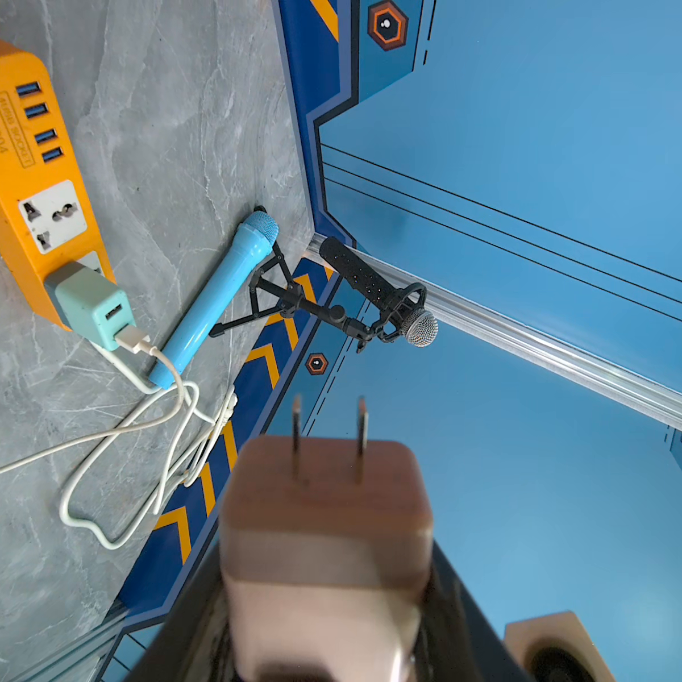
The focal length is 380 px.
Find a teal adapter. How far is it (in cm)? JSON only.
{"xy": [89, 299], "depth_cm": 23.6}
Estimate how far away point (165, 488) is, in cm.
59.9
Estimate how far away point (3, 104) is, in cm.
18.5
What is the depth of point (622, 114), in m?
0.353
